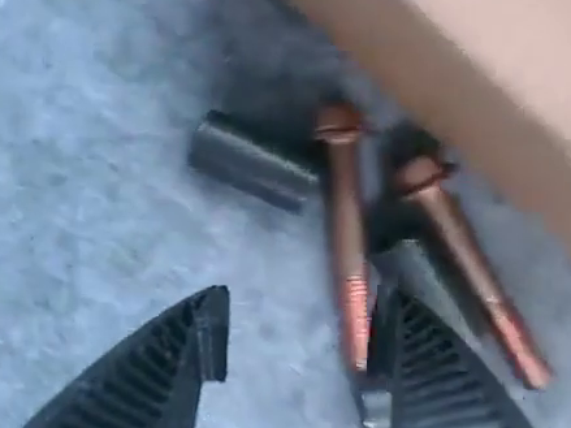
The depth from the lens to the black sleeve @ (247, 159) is 16 centimetres.
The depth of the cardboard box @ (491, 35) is 17 centimetres.
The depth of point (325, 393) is 18 centimetres.
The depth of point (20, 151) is 18 centimetres.
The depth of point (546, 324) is 17 centimetres.
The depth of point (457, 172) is 17 centimetres.
